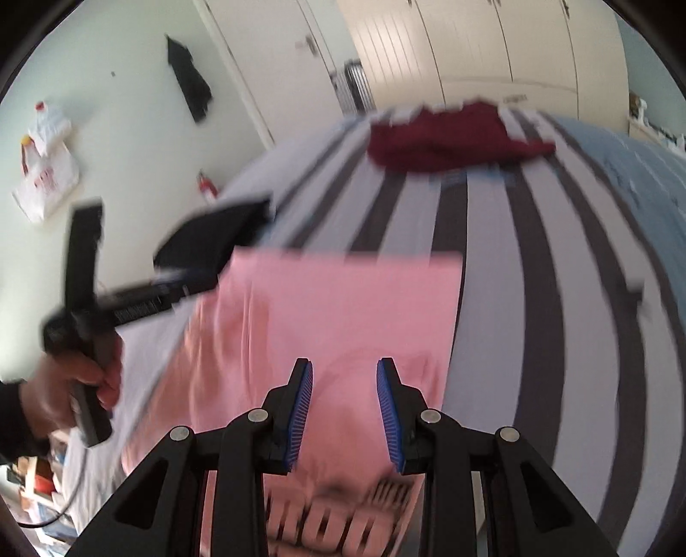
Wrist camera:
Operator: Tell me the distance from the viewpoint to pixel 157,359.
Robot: About 305 millimetres from the camera.
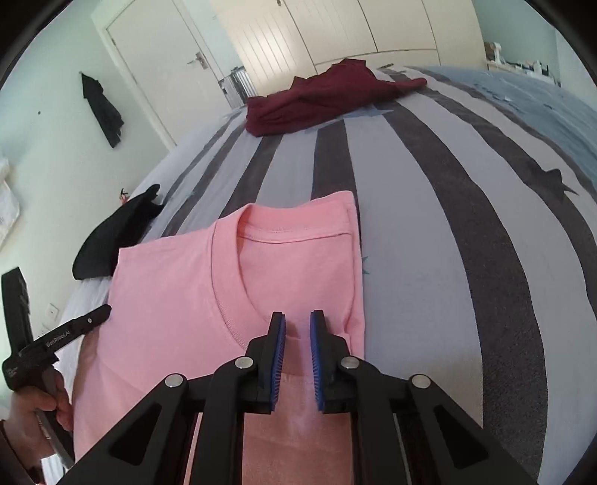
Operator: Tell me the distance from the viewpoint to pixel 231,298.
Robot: About 137 millimetres from the camera.
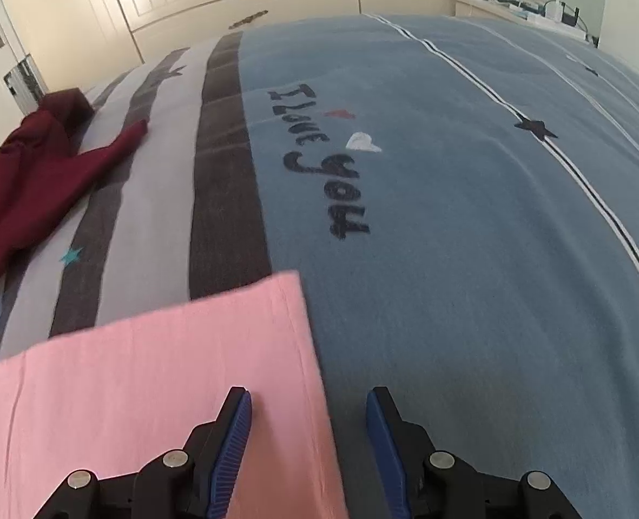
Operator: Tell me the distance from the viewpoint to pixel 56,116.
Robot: About 286 millimetres from the camera.
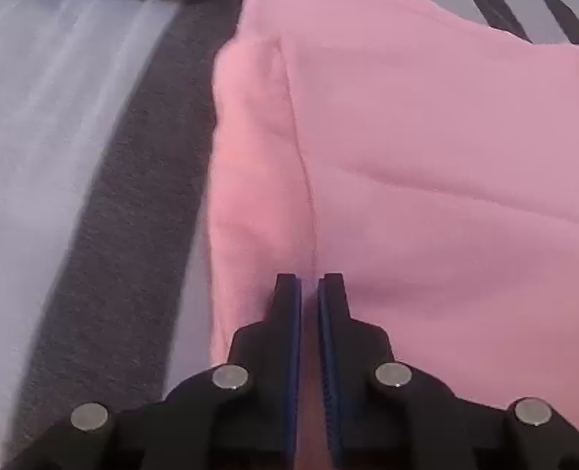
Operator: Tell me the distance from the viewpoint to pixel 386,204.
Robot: About 141 millimetres from the camera.
